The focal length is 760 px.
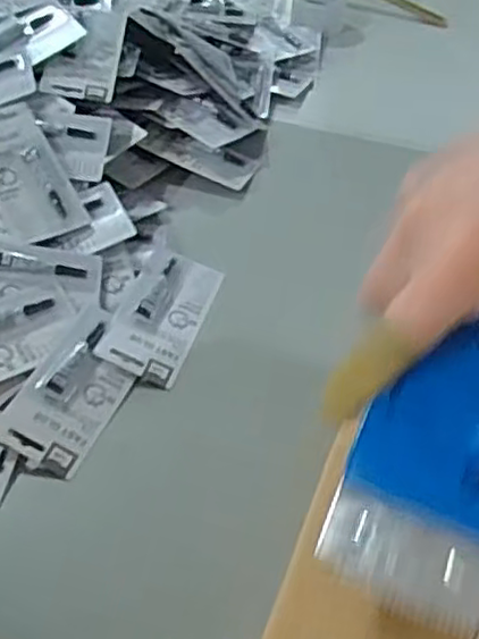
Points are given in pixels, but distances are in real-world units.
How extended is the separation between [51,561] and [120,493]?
0.076 m

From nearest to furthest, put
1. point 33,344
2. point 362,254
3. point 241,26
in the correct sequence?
point 33,344 < point 362,254 < point 241,26

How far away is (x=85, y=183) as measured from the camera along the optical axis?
30.70 inches

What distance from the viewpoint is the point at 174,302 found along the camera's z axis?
2.434 feet

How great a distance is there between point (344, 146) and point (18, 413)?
54.1 centimetres

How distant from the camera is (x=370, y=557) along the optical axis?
0.956 ft

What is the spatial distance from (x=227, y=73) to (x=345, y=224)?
28.0 centimetres

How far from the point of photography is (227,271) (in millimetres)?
789

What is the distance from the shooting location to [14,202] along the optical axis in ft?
2.424

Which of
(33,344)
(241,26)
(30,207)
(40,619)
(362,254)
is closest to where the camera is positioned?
(40,619)

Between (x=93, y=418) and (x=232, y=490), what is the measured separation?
0.134 meters

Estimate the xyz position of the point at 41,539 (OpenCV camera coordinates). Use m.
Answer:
(-0.152, 0.168, 0.584)

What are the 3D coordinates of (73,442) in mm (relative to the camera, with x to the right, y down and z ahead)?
(-139, 102, 636)

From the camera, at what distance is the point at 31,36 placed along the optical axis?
844mm

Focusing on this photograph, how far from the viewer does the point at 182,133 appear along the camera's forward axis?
0.899m

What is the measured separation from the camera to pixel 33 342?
0.673 m

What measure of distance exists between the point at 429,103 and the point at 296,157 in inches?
15.81

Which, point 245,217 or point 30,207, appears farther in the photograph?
point 245,217

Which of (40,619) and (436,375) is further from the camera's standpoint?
(40,619)

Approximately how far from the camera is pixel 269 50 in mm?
1072

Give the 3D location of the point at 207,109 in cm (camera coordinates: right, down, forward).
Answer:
(-4.0, -25.8, 92.5)

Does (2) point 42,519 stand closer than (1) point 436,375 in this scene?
No

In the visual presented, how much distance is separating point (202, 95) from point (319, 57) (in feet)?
0.891
